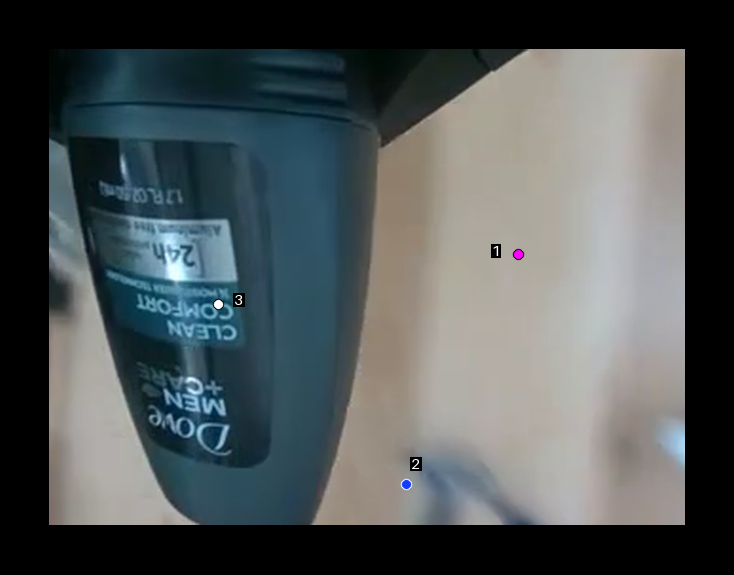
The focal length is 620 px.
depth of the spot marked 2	13.1 inches
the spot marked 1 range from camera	12.3 inches
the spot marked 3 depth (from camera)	3.1 inches
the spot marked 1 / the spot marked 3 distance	10.0 inches
